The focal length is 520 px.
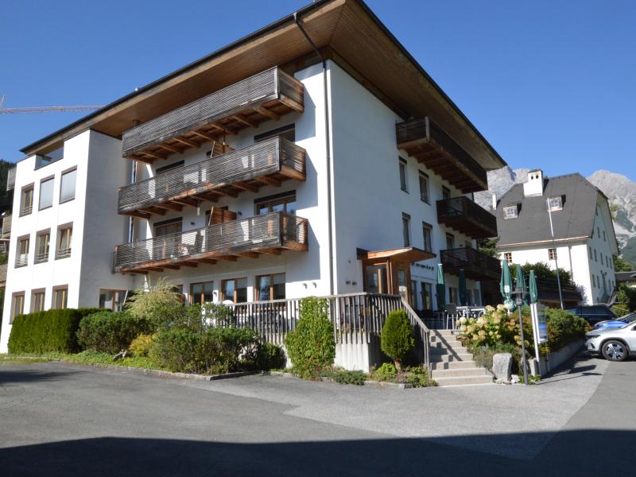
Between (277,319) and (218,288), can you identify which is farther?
(218,288)

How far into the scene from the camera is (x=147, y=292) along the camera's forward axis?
1994cm

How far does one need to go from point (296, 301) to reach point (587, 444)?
949 centimetres

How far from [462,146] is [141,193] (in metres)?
18.5

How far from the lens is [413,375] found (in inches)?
505

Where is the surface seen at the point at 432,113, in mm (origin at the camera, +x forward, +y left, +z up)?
(26250, -5811, 6378)

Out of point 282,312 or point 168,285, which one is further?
point 168,285

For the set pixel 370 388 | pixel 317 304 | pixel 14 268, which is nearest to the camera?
pixel 370 388

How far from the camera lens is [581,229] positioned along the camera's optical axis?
46.8m

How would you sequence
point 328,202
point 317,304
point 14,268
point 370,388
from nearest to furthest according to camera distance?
1. point 370,388
2. point 317,304
3. point 328,202
4. point 14,268

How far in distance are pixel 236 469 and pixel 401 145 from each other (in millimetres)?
20224

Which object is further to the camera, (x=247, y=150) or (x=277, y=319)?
(x=247, y=150)

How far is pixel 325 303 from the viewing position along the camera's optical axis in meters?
14.9

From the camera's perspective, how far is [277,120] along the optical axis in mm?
20906

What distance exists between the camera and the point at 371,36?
19.3m

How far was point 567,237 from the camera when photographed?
46906 millimetres

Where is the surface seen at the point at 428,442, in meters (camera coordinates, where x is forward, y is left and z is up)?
(7.51, -1.60, -2.97)

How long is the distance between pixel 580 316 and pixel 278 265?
19243 millimetres

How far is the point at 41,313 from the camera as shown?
72.0ft

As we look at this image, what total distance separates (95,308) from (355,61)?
14.8 metres

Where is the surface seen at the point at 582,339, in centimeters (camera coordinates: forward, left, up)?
(2347, -1204, -458)

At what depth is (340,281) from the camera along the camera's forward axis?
18516 millimetres

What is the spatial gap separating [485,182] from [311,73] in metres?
15.6
